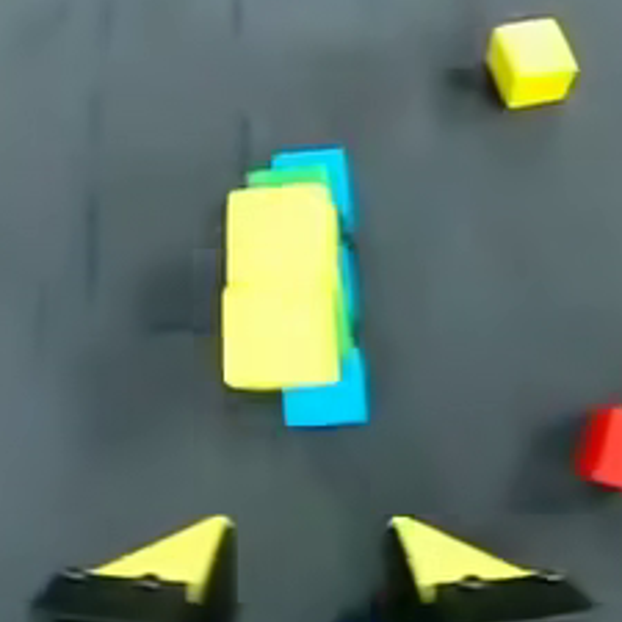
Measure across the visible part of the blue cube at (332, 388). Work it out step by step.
Actual size: about 3.2 cm
Opposite edges: (284, 392), (367, 386)
Size in the image = sqrt((367 - 284)^2 + (392 - 386)^2) = 83 px
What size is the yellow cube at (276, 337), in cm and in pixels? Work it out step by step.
Actual size: about 3.4 cm
Opposite edges: (222, 337), (335, 337)
Size in the image = 335 - 222 = 113 px
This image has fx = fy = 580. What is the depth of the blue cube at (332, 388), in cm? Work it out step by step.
Distance from the camera = focal length * actual size / size in the image = 580 * 3.2 / 83 = 22.4 cm
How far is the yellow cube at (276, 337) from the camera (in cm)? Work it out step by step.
Distance from the camera = focal length * actual size / size in the image = 580 * 3.4 / 113 = 17.5 cm
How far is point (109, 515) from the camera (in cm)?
26.0
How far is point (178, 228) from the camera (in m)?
0.279
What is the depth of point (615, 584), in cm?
21.8
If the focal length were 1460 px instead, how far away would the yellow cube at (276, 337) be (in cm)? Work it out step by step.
Distance from the camera = focal length * actual size / size in the image = 1460 * 3.4 / 113 = 43.9 cm
